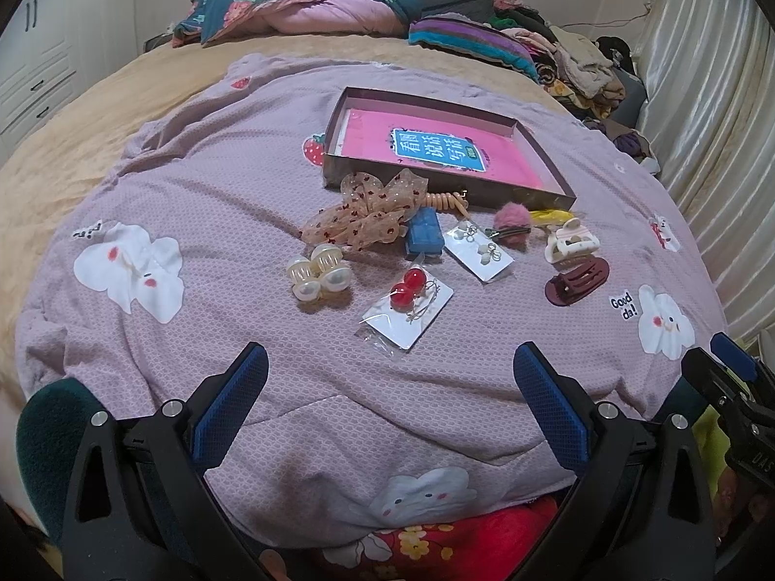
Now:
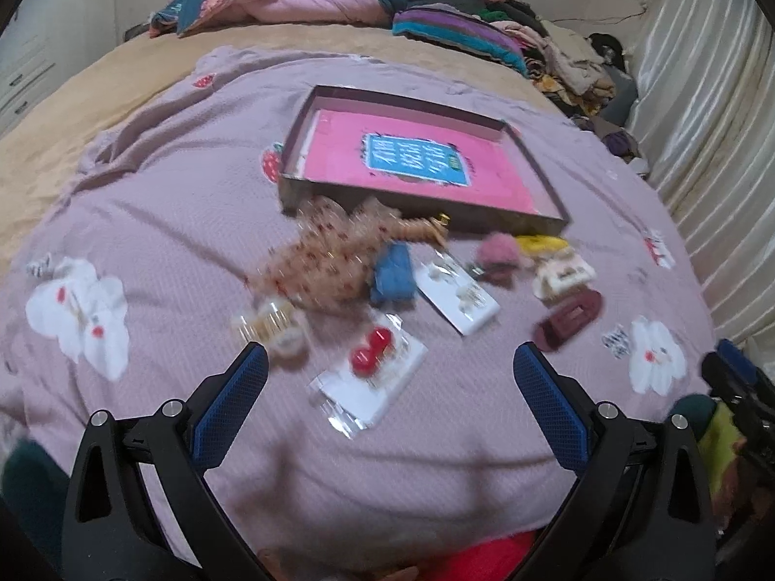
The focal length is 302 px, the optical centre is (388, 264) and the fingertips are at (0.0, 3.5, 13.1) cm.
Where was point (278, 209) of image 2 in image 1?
[322, 185]
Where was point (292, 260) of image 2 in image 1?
[339, 217]
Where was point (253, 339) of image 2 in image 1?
[307, 279]
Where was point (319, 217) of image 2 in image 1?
[360, 188]
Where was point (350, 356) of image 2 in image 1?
[389, 294]
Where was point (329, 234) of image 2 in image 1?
[370, 198]
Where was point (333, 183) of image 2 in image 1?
[371, 160]
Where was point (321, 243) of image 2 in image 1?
[363, 206]
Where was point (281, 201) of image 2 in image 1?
[325, 178]
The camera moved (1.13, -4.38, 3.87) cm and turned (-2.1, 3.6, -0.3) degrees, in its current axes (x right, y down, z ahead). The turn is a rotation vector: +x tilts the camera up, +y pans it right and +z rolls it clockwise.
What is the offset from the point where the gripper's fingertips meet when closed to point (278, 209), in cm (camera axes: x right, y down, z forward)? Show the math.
In image 1: (322, 185)
Lens distortion: small
With the camera's turn undone = (322, 185) rotated by (2.1, -3.6, 0.3) degrees = (301, 171)
Disparity in y = 171 - 209 = -38 px
Pixels from centre = 171 - 264 = -93 px
Depth = (focal length · move down - pixels from centre · move ahead) / disparity = (302 · (-4.38) - (-93) · 3.87) / (-38) = (-1322.76 - (-359.91)) / (-38) = -962.85 / (-38) = 25.3 cm
Right of the camera ≈ -9.8 cm
Down from the camera ≈ -4.9 cm
Offset = (right, down, depth) - fingertips = (-9.8, -4.9, 25.3) - (0.0, 3.5, 13.1) = (-9.8, -8.4, 12.2) cm
Between the fingers? no
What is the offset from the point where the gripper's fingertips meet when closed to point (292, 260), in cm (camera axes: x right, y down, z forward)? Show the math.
In image 1: (339, 217)
Lens distortion: small
With the camera's turn undone = (339, 217) rotated by (2.1, -3.6, 0.3) degrees = (319, 205)
Disparity in y = 205 - 260 = -55 px
Pixels from centre = 205 - 264 = -59 px
Depth = (focal length · move down - pixels from centre · move ahead) / disparity = (302 · (-4.38) - (-59) · 3.87) / (-55) = (-1322.76 - (-228.33)) / (-55) = -1094.43 / (-55) = 19.9 cm
Right of the camera ≈ -6.5 cm
Down from the camera ≈ -0.3 cm
Offset = (right, down, depth) - fingertips = (-6.5, -0.3, 19.9) - (0.0, 3.5, 13.1) = (-6.5, -3.8, 6.8) cm
Between the fingers? no
